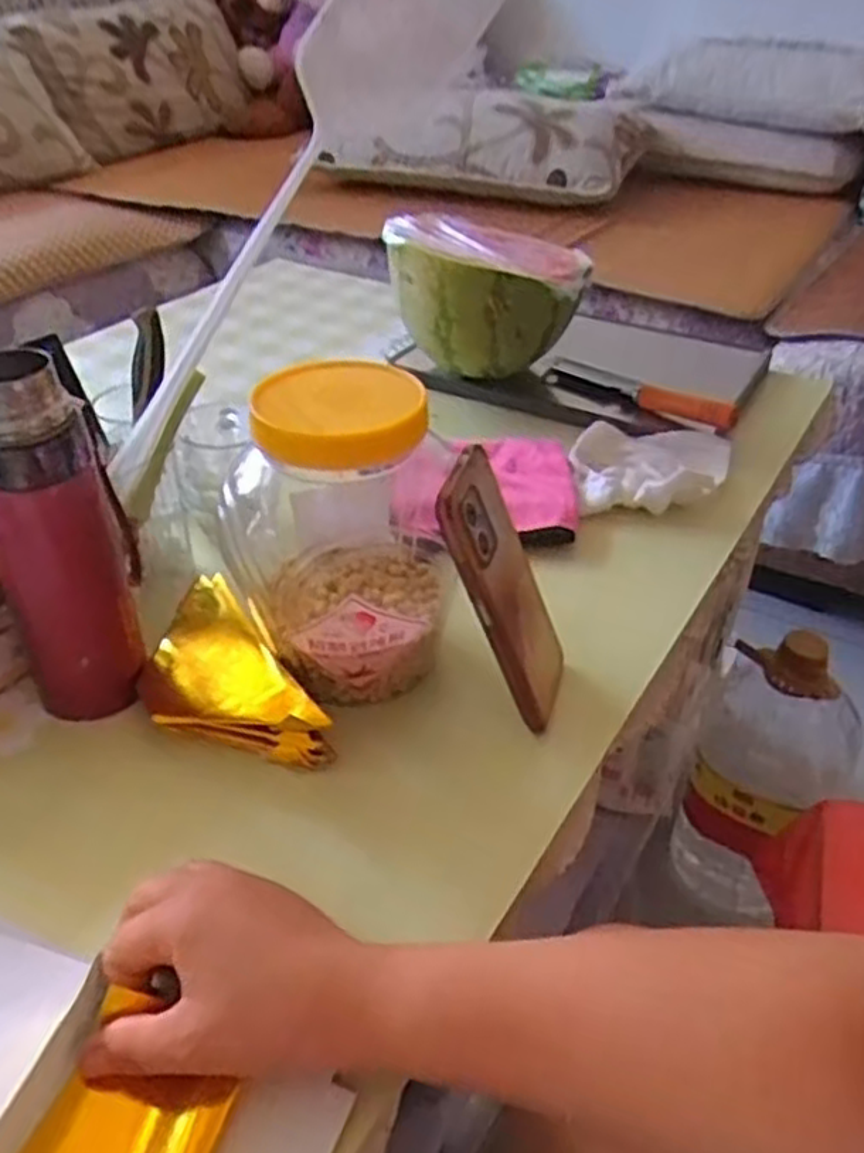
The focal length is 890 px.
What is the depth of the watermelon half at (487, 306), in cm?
87.8
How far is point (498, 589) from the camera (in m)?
0.51
